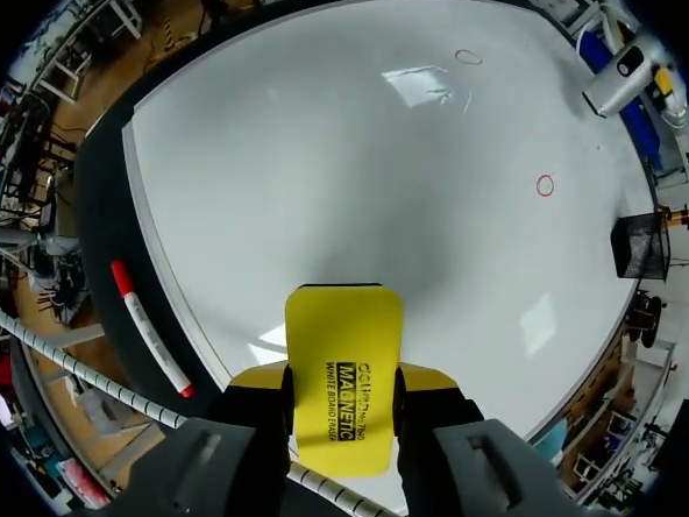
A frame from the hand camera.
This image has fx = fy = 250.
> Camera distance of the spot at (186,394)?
Around 0.159 metres
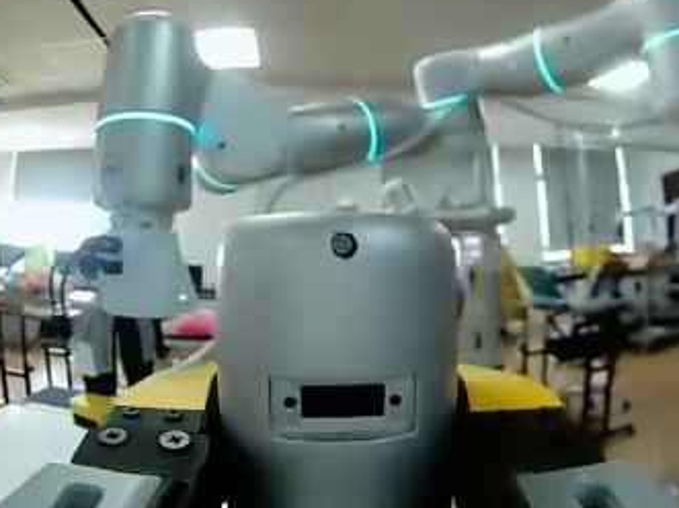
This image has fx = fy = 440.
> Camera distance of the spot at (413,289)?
Around 0.079 metres
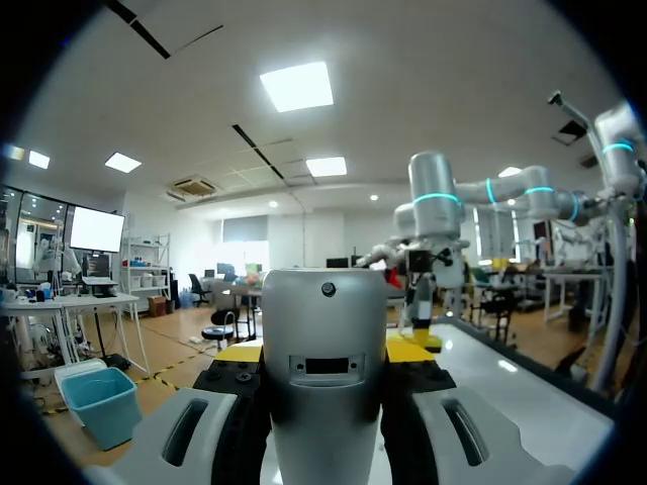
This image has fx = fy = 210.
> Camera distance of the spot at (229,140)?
Around 2.323 metres
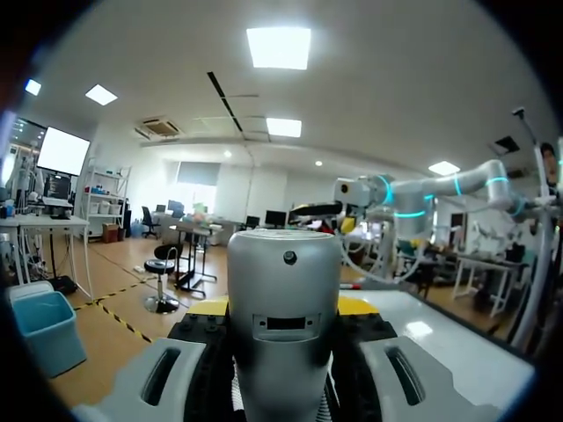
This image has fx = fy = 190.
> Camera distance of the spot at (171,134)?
Around 3.403 metres
